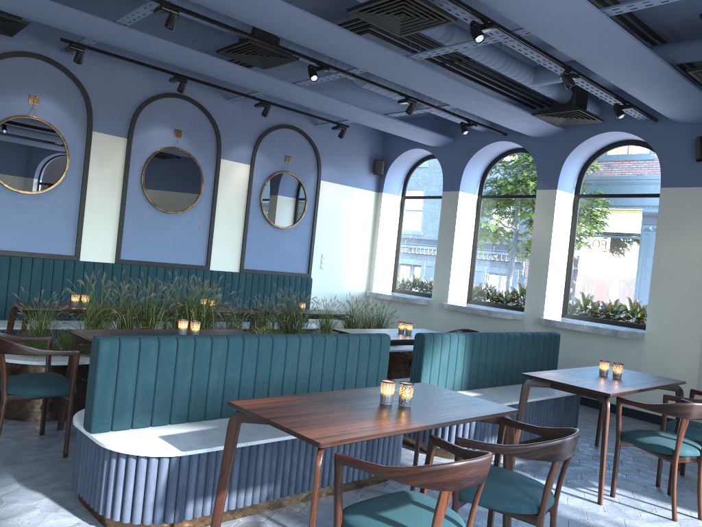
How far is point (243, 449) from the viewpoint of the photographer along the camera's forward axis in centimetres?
331

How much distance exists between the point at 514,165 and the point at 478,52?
11.3 feet

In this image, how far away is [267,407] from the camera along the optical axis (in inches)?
113

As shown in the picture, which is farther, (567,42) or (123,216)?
(123,216)

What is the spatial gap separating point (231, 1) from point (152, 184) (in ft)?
11.5

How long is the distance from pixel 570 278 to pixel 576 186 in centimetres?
125

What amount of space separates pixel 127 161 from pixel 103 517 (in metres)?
5.21

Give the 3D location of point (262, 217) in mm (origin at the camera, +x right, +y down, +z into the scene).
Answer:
(-1291, -663, 8843)

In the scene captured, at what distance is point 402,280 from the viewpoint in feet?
34.5

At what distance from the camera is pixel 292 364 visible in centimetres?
400

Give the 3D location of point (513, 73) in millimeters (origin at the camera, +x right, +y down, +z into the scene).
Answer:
(1691, -1977, 6342)

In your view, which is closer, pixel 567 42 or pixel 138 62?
pixel 567 42

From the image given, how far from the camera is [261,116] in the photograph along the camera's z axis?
870cm

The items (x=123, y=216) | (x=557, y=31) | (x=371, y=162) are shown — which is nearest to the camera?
(x=557, y=31)

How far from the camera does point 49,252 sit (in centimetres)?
693

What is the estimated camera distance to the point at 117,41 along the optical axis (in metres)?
5.97

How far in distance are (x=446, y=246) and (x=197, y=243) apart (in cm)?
368

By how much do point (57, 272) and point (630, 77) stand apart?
20.7 feet

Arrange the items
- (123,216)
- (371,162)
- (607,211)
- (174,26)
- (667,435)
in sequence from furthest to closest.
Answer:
1. (371,162)
2. (607,211)
3. (123,216)
4. (174,26)
5. (667,435)

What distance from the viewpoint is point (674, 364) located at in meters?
6.77

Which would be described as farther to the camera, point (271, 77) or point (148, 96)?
point (148, 96)

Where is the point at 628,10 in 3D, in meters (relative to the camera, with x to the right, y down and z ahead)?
(2.01, -1.83, 4.40)

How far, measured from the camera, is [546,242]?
8.03m
